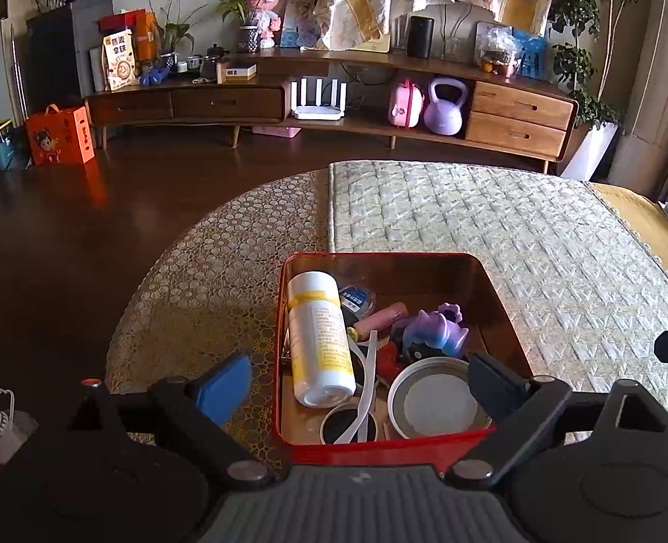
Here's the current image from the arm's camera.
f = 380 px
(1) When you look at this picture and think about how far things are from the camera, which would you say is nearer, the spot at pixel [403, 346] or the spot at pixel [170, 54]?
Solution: spot at pixel [403, 346]
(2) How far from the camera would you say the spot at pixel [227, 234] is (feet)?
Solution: 1.5
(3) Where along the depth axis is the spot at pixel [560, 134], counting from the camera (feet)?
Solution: 4.9
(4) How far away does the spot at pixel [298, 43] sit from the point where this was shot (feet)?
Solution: 5.5
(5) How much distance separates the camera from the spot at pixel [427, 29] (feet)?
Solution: 5.0
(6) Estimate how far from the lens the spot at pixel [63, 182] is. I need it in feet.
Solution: 5.3
